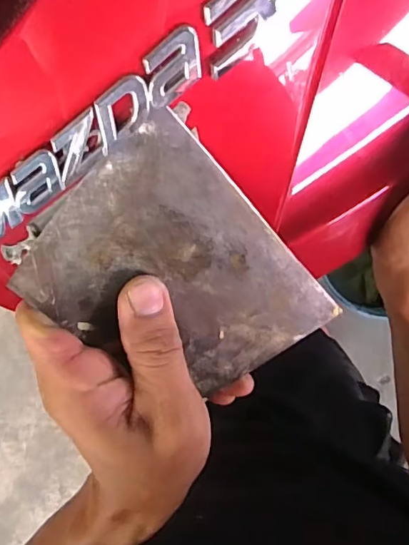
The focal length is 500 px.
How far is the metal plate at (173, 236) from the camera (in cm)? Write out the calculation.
Edge pixels: (79, 181), (253, 370)
Real size ≈ 11.8 cm
Apparent size = √((253 - 79)² + (370 - 181)²) = 257 px
Distance from the camera = focal length · real size / apparent size = 500 · 11.8 / 257 = 23.0 cm
